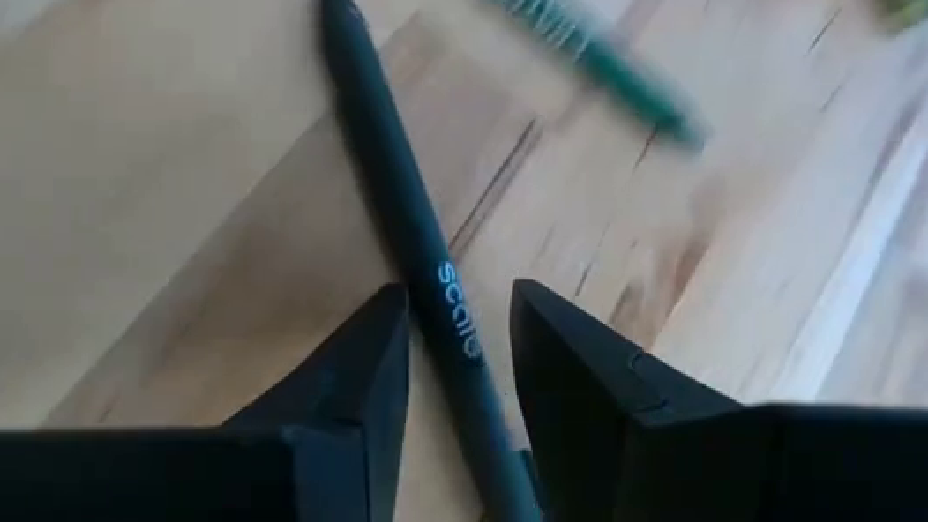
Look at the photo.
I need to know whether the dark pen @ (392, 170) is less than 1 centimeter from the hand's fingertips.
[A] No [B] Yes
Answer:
[A] No
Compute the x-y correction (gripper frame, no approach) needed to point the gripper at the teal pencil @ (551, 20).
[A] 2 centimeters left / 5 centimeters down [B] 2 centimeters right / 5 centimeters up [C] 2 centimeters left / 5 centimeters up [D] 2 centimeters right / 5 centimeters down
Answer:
[B] 2 centimeters right / 5 centimeters up
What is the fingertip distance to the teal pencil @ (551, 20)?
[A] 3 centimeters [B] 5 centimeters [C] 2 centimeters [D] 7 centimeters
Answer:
[D] 7 centimeters
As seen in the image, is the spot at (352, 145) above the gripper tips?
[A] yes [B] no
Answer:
[A] yes
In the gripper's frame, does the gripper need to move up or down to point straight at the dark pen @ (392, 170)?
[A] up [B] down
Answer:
[A] up
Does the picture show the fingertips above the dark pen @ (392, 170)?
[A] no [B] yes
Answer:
[A] no
